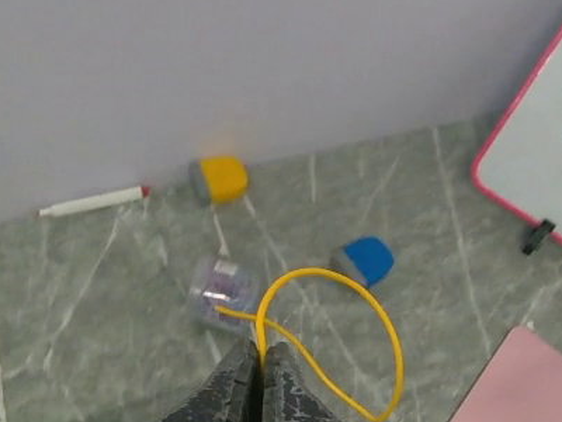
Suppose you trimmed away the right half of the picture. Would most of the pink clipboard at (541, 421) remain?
no

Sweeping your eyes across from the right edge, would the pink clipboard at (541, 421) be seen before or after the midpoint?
before

